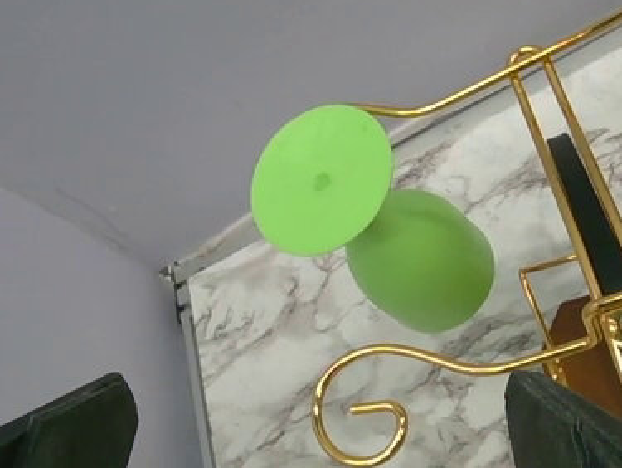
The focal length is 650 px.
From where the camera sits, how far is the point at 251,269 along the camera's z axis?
67.6 centimetres

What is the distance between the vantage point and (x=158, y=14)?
519 mm

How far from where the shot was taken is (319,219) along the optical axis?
0.301 meters

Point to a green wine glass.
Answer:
(395, 239)

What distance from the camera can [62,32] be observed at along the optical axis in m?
0.512

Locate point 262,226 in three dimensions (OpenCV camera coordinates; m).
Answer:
(-0.023, -0.003, 0.314)

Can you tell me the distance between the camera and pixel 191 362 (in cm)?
67.2

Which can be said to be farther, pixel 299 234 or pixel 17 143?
pixel 17 143

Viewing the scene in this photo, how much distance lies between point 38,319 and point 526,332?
0.407m

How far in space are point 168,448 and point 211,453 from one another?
0.043 metres

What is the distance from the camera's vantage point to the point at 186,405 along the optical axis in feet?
2.192

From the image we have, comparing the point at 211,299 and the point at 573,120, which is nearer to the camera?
the point at 573,120

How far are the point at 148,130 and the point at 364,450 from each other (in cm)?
34.0

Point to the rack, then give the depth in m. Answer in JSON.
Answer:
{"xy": [609, 314], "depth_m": 0.198}

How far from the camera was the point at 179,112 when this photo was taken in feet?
1.954

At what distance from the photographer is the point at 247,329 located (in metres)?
0.644

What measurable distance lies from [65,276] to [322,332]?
24.6 centimetres

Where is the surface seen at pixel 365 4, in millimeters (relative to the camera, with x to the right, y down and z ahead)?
(45, -185, 548)

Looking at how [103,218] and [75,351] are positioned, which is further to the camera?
[103,218]
